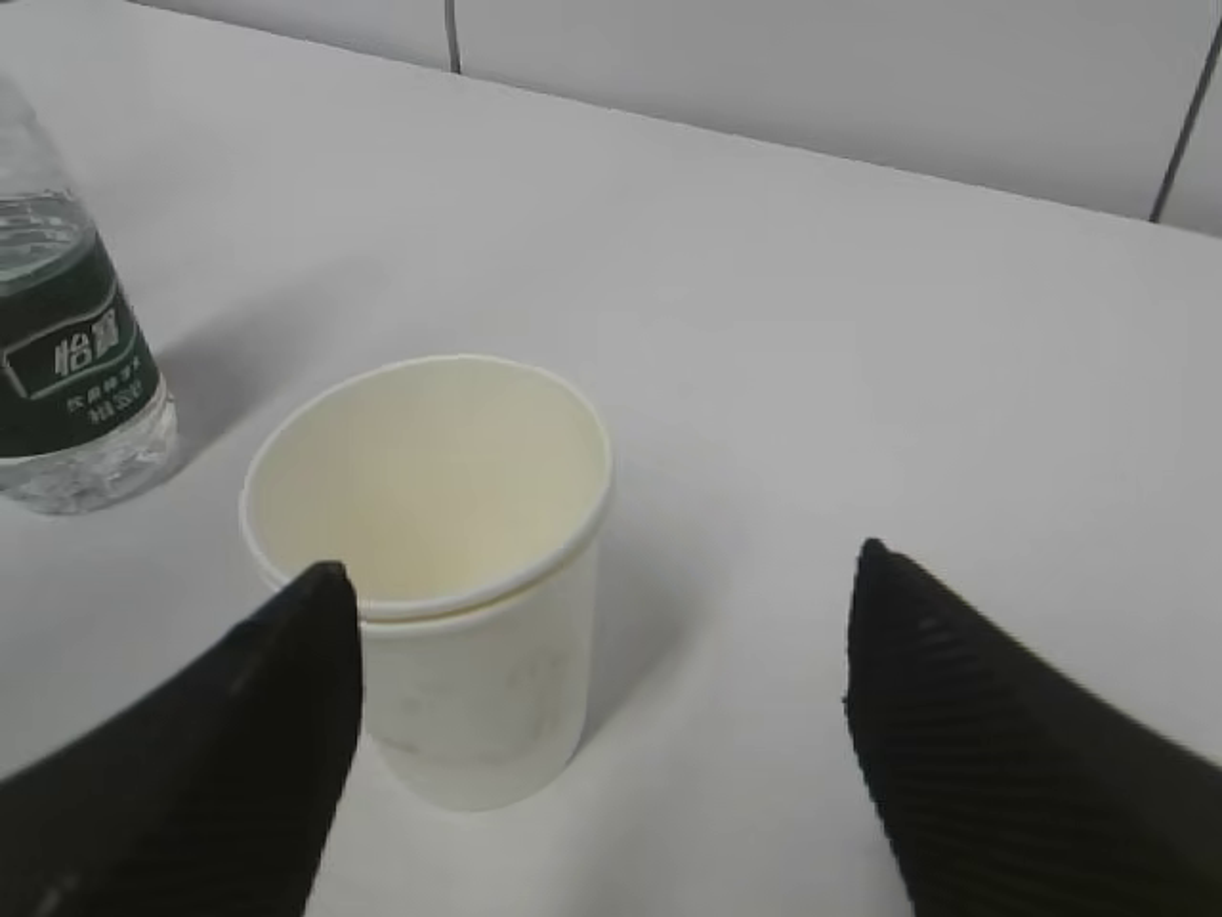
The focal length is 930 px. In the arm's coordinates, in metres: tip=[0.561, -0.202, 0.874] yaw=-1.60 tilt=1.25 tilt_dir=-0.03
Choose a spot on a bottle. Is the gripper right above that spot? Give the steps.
Bottle: at (67, 362)
Going straight down, the gripper lands: below the picture
Gap right in the picture ≈ -0.150 m
Gap up in the picture ≈ 0.142 m
Picture right, in the arm's axes = (cos(yaw), sin(yaw)) = (cos(-1.60), sin(-1.60)) = (-0.029, -1.000)
Picture up, in the arm's axes = (-sin(yaw), cos(yaw)) = (1.000, -0.029)
Move = gap right × picture right + gap up × picture up = -0.150 × (-0.029, -1.000) + 0.142 × (1.000, -0.029) = (0.146, 0.146) m
Goal = tip + move = (0.561, -0.202) + (0.146, 0.146) = (0.707, -0.056) m
Length of the move = √(0.146² + 0.146²) = 0.206 m
Lined up (within 0.02 m)? 0.206 ≥ 0.02, so no
